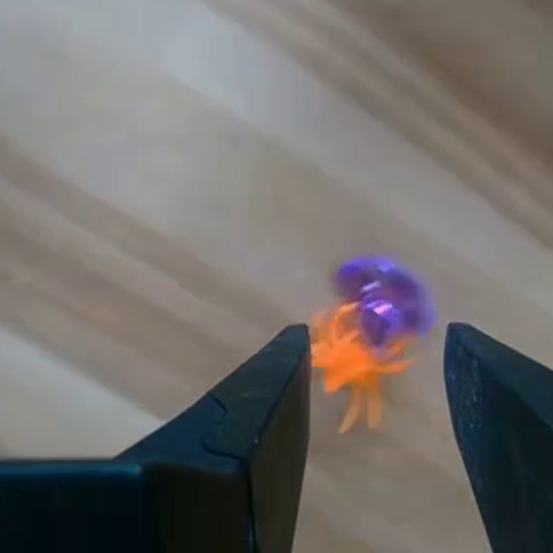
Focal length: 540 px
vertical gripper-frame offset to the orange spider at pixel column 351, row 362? down by 1.6 cm
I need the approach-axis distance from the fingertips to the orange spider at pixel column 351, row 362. roughly 2.0 cm
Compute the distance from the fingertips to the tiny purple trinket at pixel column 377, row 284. roughly 1.9 cm
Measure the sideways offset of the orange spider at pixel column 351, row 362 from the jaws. left by 0.6 cm
